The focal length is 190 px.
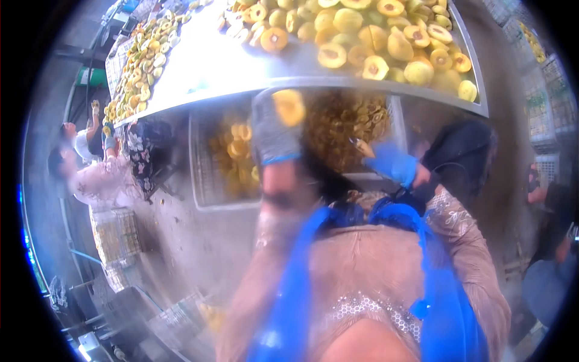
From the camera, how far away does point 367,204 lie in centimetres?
37.2

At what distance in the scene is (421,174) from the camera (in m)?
0.296

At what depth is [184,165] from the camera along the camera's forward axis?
3.319 feet

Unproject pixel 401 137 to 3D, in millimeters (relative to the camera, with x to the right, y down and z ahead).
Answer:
(275, -134, 467)

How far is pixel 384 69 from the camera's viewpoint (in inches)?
12.53

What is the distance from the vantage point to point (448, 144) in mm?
324

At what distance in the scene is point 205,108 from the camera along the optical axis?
0.714 m

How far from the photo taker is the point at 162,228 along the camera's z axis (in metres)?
1.292

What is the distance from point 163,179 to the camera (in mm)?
1134

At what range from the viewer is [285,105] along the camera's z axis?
0.915 ft
